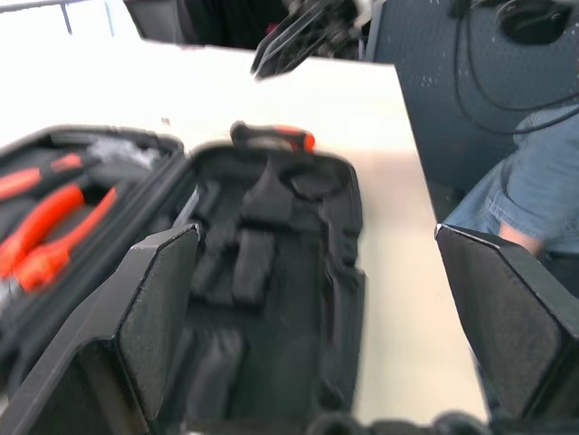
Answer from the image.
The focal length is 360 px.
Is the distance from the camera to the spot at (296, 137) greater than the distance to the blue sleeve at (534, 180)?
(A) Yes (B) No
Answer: B
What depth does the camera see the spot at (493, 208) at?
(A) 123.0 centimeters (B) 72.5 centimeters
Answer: B
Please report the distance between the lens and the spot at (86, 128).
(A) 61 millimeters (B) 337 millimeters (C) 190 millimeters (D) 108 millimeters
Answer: B
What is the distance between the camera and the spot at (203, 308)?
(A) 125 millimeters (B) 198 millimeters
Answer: B
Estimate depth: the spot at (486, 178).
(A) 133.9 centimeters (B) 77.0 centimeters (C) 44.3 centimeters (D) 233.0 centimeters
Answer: B
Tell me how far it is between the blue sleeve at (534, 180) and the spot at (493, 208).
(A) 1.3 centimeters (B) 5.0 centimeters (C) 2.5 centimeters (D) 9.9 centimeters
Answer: D
